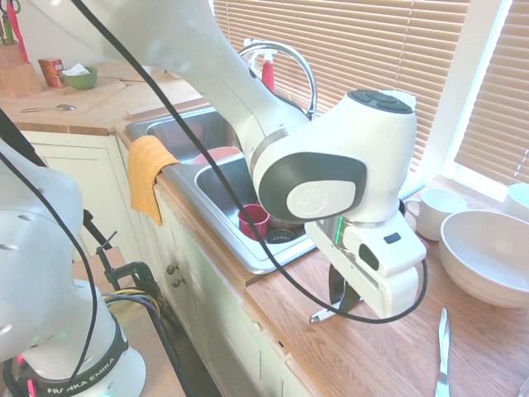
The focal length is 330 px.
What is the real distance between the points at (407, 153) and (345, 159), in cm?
6.9
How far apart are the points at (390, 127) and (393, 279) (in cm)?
17.0
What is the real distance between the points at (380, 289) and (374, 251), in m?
0.058
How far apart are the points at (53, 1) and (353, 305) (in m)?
0.489
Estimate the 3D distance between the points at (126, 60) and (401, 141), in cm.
25.5
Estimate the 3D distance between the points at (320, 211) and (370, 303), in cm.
16.6
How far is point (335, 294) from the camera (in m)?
0.513
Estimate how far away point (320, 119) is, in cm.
33.2
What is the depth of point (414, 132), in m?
0.328
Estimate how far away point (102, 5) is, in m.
0.201
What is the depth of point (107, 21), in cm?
20.8
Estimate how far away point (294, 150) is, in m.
0.312
